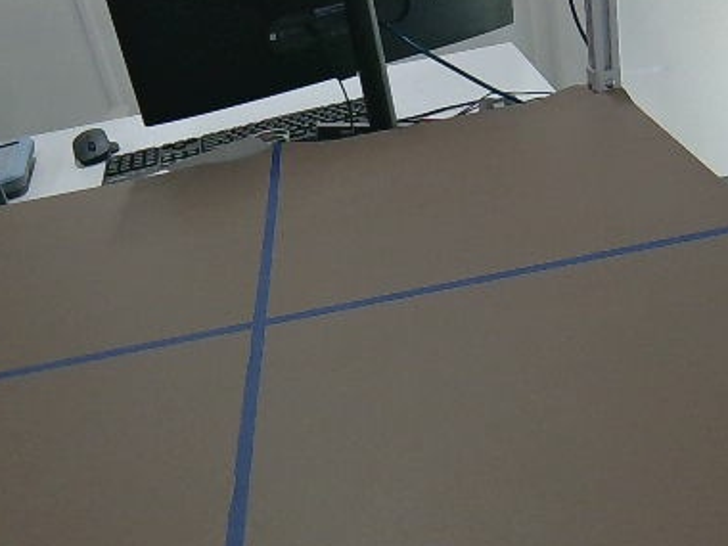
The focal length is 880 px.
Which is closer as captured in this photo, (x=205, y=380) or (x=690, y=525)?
(x=690, y=525)

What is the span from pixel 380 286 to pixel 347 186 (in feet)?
0.733

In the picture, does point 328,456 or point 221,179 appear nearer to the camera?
point 328,456

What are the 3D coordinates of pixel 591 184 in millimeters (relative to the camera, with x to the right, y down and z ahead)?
(205, -80, 792)

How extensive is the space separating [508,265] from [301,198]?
0.279 m

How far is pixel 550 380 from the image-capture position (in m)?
0.547

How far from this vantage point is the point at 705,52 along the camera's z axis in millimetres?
2356

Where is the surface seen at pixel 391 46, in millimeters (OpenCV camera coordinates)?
(38, -304, 1201)

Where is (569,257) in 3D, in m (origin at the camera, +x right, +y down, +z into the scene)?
(0.161, -0.012, 0.681)

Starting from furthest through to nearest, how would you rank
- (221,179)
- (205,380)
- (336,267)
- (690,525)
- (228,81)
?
(228,81)
(221,179)
(336,267)
(205,380)
(690,525)

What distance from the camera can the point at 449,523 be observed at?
45.6 cm

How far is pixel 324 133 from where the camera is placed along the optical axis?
123.7 centimetres

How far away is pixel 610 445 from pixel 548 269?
0.703 feet

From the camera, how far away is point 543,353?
57.4cm

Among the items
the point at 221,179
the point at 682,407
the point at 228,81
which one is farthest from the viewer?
the point at 228,81

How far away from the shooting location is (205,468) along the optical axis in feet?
1.769

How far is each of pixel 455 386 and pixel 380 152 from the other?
459 millimetres

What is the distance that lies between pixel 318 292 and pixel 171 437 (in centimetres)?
18.6

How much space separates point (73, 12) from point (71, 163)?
138.5 centimetres

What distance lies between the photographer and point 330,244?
2.584 feet

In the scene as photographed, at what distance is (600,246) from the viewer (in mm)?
687

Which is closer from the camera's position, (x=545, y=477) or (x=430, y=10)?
(x=545, y=477)

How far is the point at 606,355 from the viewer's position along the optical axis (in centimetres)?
55.9
